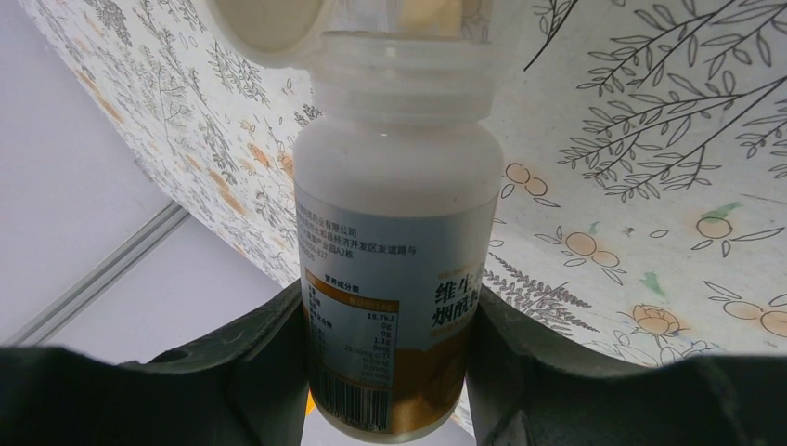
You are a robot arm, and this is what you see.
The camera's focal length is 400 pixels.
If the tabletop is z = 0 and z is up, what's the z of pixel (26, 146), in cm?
8.9 cm.
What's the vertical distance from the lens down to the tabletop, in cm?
9.9 cm.
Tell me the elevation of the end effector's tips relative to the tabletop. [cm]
5.0 cm.
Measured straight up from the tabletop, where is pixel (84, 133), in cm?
3.2 cm.
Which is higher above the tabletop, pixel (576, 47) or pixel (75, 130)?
Pixel (75, 130).
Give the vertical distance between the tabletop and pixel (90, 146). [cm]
3.6 cm.
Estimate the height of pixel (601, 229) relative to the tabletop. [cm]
0.0 cm.
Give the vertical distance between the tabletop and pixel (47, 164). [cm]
8.9 cm.
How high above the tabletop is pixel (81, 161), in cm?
5.8 cm.
